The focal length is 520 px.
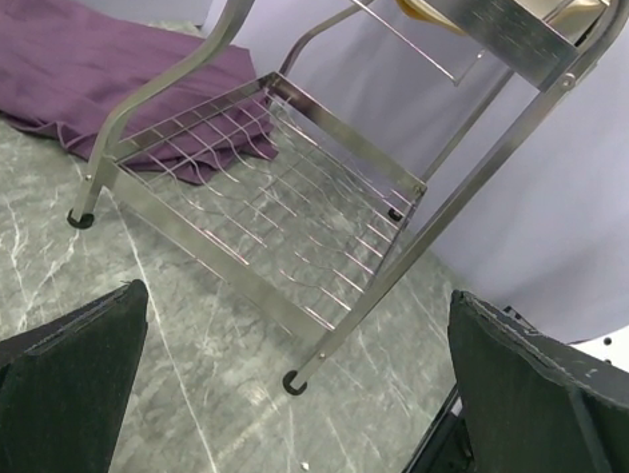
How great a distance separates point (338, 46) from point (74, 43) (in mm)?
373

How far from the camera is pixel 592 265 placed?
716mm

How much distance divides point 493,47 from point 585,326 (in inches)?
22.93

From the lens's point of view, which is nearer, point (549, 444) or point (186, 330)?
point (549, 444)

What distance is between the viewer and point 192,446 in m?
0.413

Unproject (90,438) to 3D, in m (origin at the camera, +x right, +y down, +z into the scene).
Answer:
(-0.049, 0.045, 0.114)

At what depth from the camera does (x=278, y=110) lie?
78.6 cm

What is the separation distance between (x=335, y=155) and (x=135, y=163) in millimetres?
340

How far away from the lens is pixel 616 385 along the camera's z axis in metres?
0.080

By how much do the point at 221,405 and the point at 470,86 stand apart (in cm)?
53.2

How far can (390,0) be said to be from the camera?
0.730 meters

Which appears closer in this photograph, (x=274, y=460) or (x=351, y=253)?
(x=274, y=460)

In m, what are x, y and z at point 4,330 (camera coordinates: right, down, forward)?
(-0.238, 0.072, 0.400)

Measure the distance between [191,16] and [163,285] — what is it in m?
0.577

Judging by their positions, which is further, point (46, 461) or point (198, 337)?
point (198, 337)

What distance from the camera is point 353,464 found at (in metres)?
0.475

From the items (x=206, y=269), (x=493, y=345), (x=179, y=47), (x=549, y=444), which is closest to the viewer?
(x=549, y=444)

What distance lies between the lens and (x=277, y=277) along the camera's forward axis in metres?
0.590

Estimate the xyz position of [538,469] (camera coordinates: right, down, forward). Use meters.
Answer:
(0.038, 0.039, 0.086)

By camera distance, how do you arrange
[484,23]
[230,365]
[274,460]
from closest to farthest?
[484,23] < [274,460] < [230,365]

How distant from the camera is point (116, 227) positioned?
0.521 meters

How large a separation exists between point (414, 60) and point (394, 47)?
0.118 feet

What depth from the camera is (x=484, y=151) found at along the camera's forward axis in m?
0.725
